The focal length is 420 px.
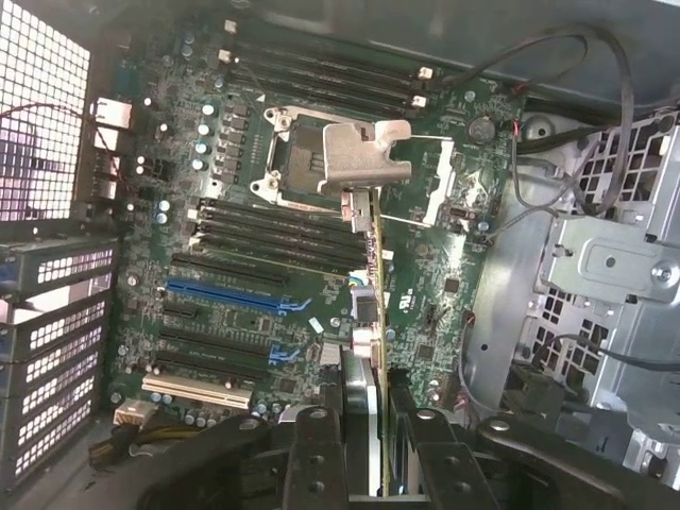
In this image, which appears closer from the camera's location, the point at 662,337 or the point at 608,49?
the point at 608,49

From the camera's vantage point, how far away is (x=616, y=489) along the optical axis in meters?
0.076

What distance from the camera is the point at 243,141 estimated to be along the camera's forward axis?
0.317 metres

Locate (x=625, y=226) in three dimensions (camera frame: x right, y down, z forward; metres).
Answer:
(0.177, -0.021, 0.256)

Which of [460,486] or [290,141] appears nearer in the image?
[460,486]

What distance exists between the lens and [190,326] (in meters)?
0.337

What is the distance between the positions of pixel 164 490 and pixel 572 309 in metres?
0.314

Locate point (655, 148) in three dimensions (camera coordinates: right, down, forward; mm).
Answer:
(204, -72, 267)

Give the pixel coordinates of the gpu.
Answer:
(367, 308)

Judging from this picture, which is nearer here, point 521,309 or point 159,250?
point 159,250

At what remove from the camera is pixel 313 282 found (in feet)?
1.098

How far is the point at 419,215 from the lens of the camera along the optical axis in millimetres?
330

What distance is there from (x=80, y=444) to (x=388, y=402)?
28.4cm

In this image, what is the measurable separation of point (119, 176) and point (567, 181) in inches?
13.65

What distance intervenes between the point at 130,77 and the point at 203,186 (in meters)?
0.095

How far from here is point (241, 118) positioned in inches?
12.33

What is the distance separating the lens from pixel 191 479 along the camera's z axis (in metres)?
0.083

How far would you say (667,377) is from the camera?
26.8 cm

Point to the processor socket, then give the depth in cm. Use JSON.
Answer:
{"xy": [298, 160], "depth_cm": 32.0}
